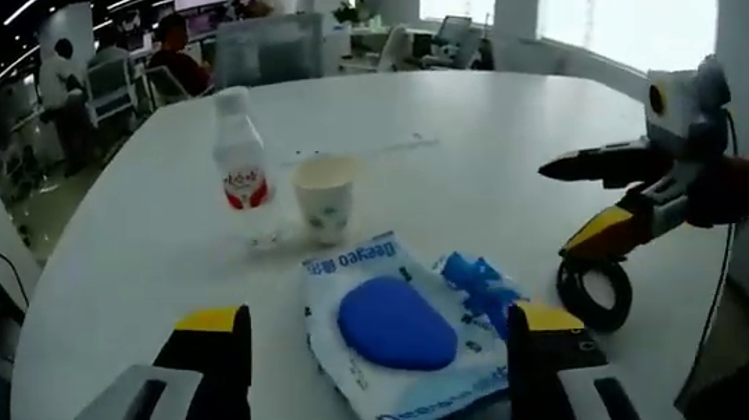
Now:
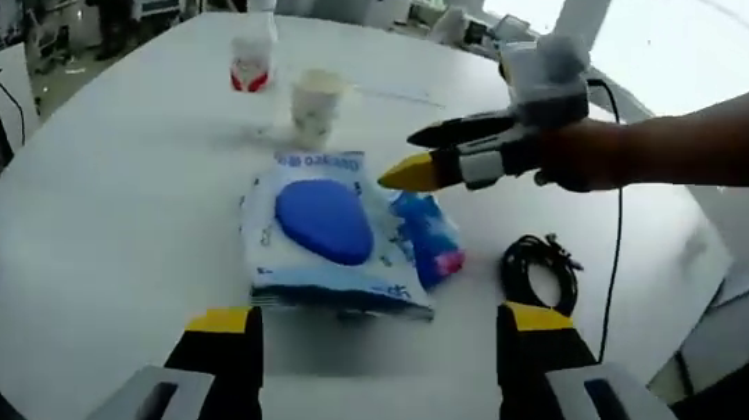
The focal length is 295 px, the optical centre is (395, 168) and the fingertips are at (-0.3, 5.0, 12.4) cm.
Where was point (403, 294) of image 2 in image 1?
[506, 375]
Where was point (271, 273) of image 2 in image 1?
out of view
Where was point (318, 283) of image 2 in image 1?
[441, 408]
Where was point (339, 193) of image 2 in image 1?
[393, 289]
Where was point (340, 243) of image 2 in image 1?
[429, 349]
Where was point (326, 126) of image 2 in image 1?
[347, 217]
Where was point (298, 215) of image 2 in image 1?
[373, 335]
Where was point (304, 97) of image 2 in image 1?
[315, 195]
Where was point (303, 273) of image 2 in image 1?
[416, 401]
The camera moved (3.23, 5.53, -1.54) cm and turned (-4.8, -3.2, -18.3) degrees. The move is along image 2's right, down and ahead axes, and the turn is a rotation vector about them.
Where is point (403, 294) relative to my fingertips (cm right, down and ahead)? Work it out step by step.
Match in image 1: (506, 375)
Lens distortion: too large to triangulate
Depth by eye ≈ 16.8 cm
Right of the camera ≈ 0.4 cm
Down from the camera ≈ 7.7 cm
From the fingertips = (right, down, depth) − fingertips = (0.4, 7.7, 16.8) − (-0.3, 5.0, 12.4) = (0.7, 2.7, 4.4) cm
Would the fingertips close on that exact spot? no
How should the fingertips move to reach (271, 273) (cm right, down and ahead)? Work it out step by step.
Match in image 1: out of view, so can't triangulate
Depth by eye ≈ 14.7 cm
Right of the camera ≈ -7.0 cm
Down from the camera ≈ 5.9 cm
From the fingertips = (right, down, depth) − fingertips = (-7.0, 5.9, 14.7) − (-0.3, 5.0, 12.4) = (-6.7, 0.9, 2.3) cm
Would the fingertips close on that exact spot? no
